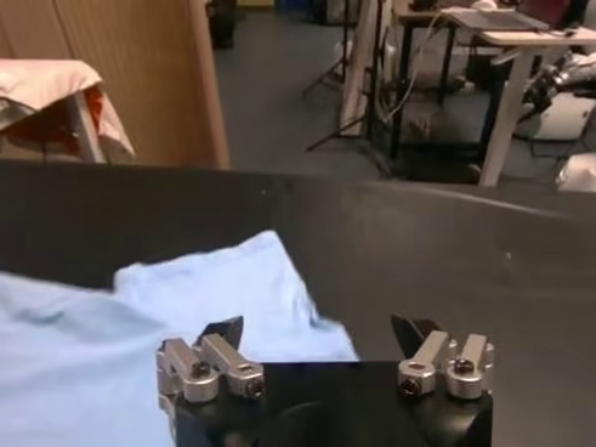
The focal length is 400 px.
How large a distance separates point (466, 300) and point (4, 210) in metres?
0.535

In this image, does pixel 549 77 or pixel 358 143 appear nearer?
pixel 549 77

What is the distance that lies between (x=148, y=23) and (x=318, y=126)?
52.38 inches

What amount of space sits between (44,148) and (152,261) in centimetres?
108.4

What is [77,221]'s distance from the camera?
46.4 cm

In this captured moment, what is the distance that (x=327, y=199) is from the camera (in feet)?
1.603

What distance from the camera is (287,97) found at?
3.216m

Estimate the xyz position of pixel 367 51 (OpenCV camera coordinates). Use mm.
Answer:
(384, -952, 2219)

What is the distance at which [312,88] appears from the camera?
3361mm

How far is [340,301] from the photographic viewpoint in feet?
1.168

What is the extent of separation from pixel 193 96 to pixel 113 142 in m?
0.769

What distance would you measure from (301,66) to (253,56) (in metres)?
0.648

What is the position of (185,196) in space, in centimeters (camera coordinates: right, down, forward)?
(-14.2, -3.4, 50.2)

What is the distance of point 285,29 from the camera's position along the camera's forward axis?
5.210m

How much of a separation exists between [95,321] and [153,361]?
73mm

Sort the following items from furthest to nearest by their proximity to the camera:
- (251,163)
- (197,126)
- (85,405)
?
(251,163) > (197,126) > (85,405)

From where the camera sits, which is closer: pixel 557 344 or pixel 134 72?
pixel 557 344

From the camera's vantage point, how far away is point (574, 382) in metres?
0.288

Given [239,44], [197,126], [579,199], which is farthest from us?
[239,44]

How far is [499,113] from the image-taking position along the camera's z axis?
1.487 m

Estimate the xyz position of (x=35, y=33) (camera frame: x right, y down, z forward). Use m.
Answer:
(-1.111, -0.803, 1.689)

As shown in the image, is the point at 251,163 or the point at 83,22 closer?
the point at 83,22

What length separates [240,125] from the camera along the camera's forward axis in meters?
2.795
